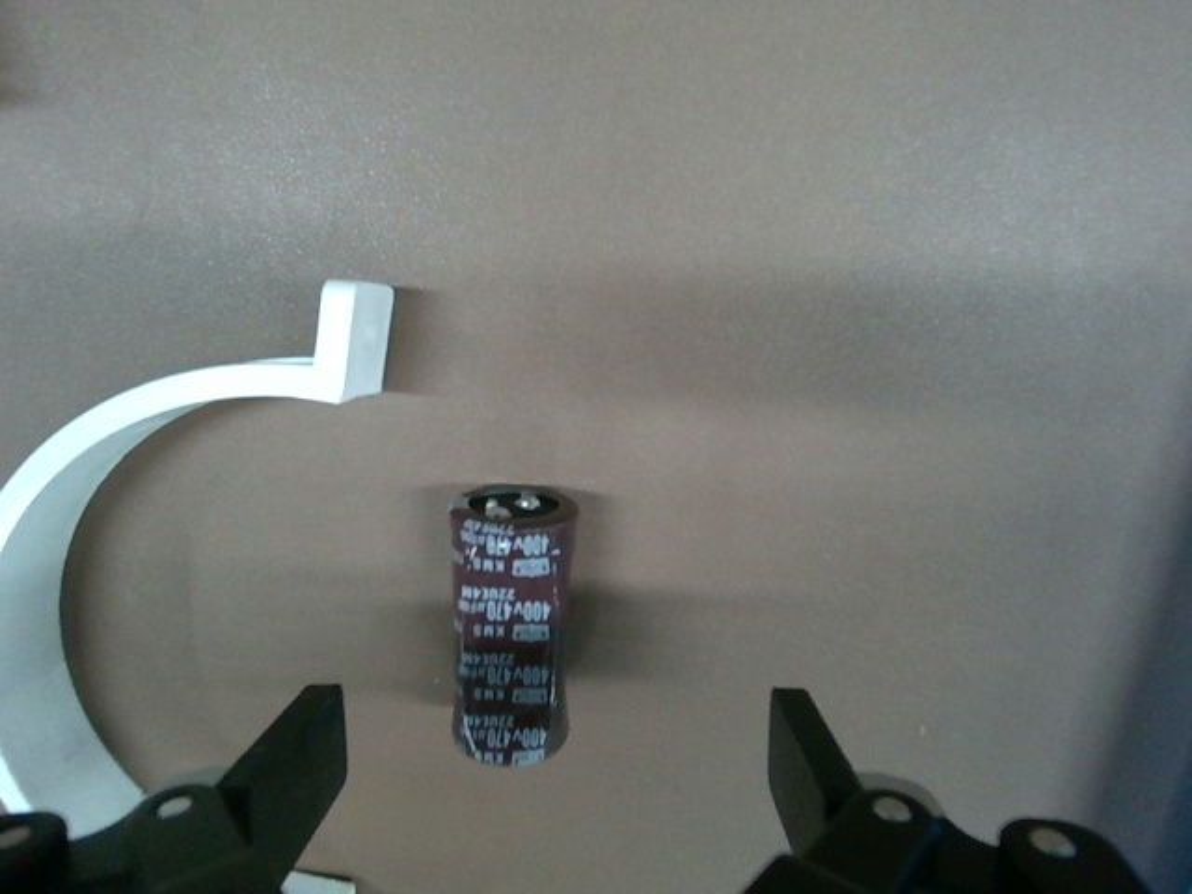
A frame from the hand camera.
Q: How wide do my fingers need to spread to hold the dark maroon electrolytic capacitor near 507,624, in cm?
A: Maybe 2.4cm.
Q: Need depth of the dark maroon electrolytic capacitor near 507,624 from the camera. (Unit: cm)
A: Estimated at 16.2cm.
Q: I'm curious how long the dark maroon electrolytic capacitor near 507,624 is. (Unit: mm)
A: Roughly 67mm at its longest.
